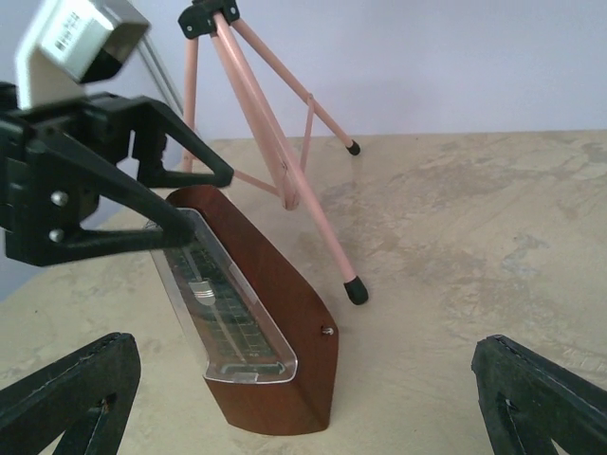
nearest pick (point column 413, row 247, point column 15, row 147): point column 15, row 147
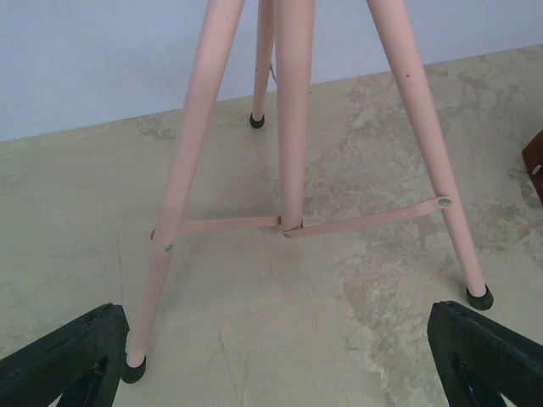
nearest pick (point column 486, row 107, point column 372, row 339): point column 372, row 339
